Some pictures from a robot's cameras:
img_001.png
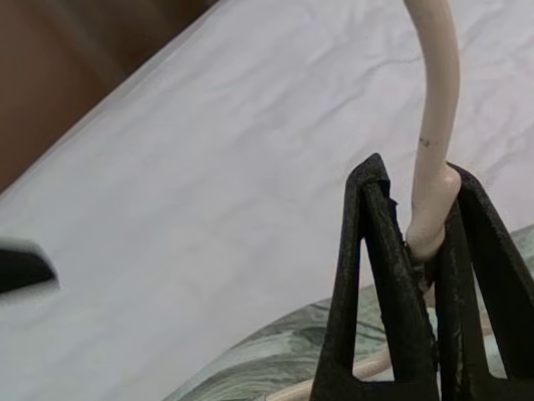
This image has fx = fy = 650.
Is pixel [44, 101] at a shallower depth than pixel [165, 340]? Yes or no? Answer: no
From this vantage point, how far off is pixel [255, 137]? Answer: approximately 28.4 inches
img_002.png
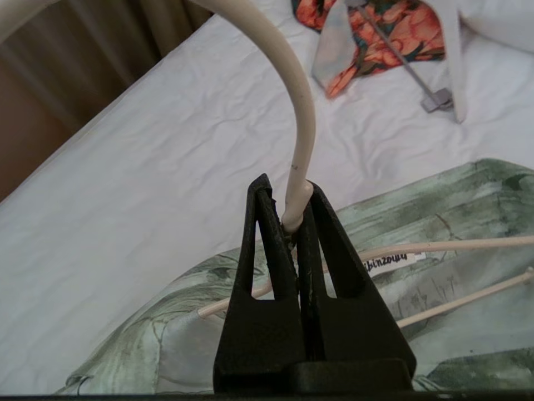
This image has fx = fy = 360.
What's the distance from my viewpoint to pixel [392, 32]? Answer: approximately 29.1 inches
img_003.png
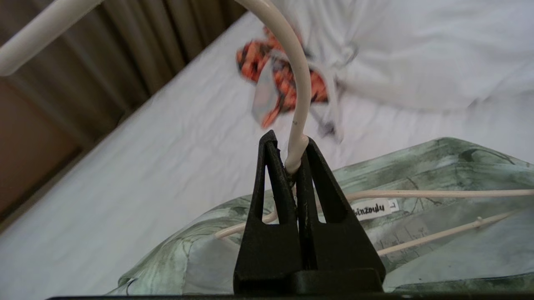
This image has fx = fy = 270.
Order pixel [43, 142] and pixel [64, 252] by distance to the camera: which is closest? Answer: pixel [64, 252]
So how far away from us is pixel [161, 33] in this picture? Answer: approximately 59.8 inches
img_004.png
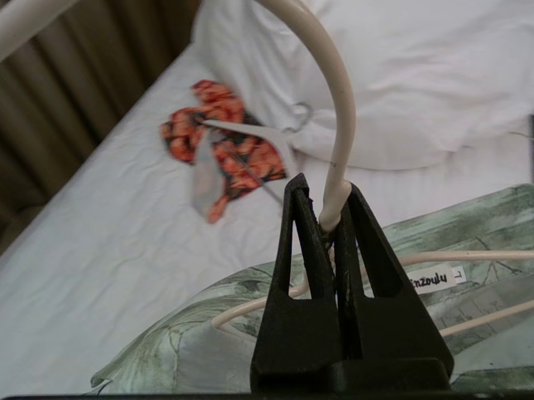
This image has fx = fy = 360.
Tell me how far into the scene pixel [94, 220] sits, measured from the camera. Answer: approximately 36.5 inches
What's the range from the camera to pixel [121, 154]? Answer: approximately 41.1 inches
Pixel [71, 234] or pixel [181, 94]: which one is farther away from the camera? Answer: pixel [181, 94]
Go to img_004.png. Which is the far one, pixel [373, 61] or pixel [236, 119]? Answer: pixel [236, 119]
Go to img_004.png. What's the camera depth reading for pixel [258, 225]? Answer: approximately 34.8 inches
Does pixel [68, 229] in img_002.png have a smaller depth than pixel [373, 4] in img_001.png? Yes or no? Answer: yes
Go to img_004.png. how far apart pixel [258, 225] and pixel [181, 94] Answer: approximately 21.8 inches
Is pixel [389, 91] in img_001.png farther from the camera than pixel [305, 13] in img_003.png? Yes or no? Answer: no
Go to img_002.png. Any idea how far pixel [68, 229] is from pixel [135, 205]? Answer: approximately 5.4 inches
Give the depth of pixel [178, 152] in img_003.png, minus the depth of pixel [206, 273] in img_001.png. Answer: 7.5 inches
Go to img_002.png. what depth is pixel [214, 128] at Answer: approximately 28.6 inches
